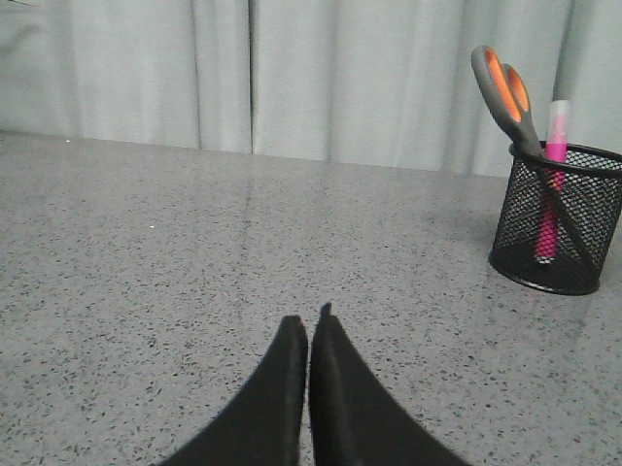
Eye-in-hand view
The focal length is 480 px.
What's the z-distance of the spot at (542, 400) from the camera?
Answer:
Estimated at 10 in.
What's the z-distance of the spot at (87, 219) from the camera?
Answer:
Estimated at 16 in.
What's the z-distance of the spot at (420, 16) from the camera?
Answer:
Estimated at 23 in.
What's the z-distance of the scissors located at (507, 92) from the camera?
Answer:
Estimated at 15 in.
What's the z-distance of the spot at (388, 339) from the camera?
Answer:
Estimated at 11 in.
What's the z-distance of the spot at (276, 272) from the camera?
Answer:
Estimated at 14 in.
